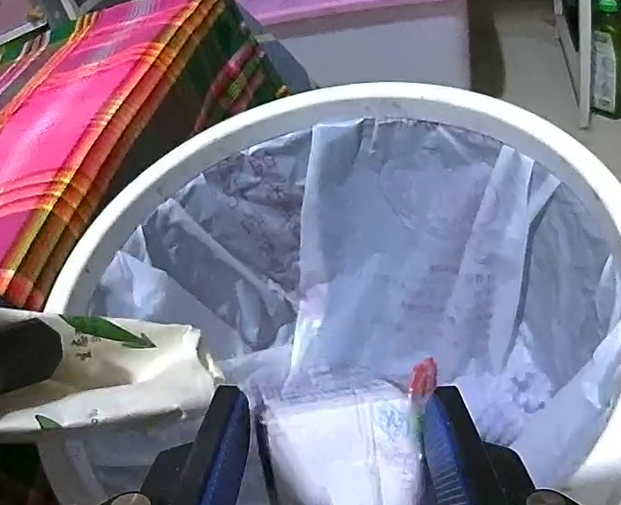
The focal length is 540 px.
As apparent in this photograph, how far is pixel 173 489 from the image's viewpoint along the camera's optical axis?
3.14 inches

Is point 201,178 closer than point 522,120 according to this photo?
No

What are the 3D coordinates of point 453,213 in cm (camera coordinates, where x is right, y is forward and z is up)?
(7.3, 27.0, 2.0)

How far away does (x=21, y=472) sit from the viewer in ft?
0.596

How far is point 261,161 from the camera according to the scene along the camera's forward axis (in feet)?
0.927

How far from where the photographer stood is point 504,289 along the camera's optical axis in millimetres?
267

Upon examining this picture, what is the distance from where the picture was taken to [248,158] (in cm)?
28.0

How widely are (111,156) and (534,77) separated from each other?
1067 millimetres

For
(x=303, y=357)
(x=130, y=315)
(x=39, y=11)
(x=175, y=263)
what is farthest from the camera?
(x=39, y=11)

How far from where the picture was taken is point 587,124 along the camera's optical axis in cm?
92.7

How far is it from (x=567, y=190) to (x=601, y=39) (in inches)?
32.21

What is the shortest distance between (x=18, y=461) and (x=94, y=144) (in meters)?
0.162

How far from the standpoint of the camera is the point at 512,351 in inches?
11.42

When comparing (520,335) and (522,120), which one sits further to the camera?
(520,335)

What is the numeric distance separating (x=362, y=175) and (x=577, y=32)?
1.022 metres

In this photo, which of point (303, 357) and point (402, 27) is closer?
point (303, 357)

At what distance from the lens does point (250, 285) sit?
12.56 inches

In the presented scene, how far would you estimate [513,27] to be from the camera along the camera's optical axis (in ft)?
4.092

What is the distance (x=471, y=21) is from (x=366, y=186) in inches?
47.58

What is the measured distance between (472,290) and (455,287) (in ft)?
0.034

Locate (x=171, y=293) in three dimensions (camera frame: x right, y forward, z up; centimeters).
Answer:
(-7.0, 26.6, -2.0)

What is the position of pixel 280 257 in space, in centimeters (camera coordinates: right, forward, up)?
(-1.8, 32.1, -0.3)

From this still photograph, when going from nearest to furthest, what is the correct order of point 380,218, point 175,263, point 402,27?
point 175,263
point 380,218
point 402,27
